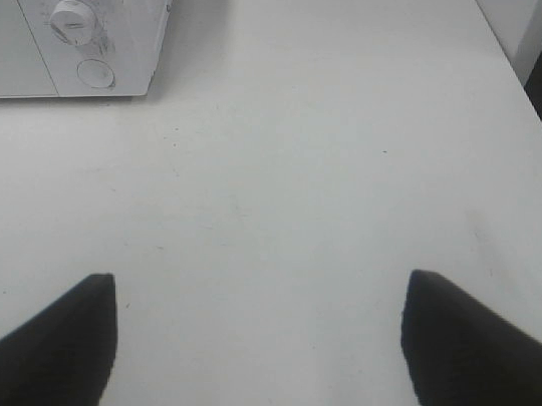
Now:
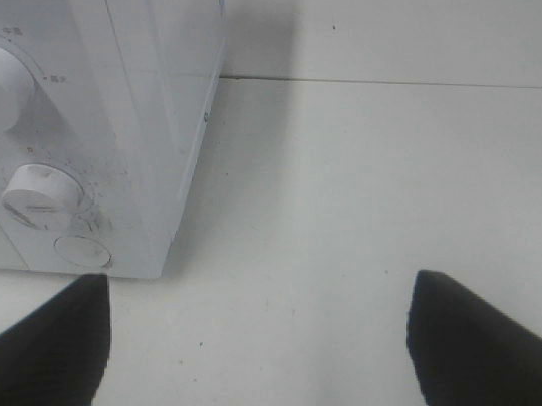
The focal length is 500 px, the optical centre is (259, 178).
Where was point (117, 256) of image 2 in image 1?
[118, 76]
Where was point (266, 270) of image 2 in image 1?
[216, 93]
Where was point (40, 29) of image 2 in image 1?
out of view
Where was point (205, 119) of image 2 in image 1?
[168, 9]
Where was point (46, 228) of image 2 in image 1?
[76, 42]
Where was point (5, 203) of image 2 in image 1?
[51, 23]
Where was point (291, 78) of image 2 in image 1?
out of view
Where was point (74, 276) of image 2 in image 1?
[89, 101]
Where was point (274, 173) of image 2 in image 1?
[219, 43]
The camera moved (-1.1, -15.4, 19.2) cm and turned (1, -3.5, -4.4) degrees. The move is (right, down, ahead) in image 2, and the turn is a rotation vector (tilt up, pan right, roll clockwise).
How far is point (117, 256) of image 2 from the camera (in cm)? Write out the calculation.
In image 1: (118, 76)
Lens distortion: small
Corrected for the turn = (118, 76) rotated by (-1, 3.5, 4.4) degrees = (159, 77)
Parallax in y = 77 - 256 = -179 px
Pixels from centre = 77 - 178 = -101 px
Depth = (focal length * move down - pixels from centre * move ahead) / parallax = (500 * (-15.4) - (-101) * 19.2) / (-179) = (-7700 - (-1939.2)) / (-179) = -5760.8 / (-179) = 32.2 cm
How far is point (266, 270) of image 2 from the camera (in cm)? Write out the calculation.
In image 1: (216, 93)
Lens distortion: small
Corrected for the turn = (216, 93) rotated by (-1, 3.5, 4.4) degrees = (253, 100)
Parallax in y = 100 - 270 = -170 px
Pixels from centre = 100 - 178 = -78 px
Depth = (focal length * move down - pixels from centre * move ahead) / parallax = (500 * (-15.4) - (-78) * 19.2) / (-170) = (-7700 - (-1497.6)) / (-170) = -6202.4 / (-170) = 36.5 cm
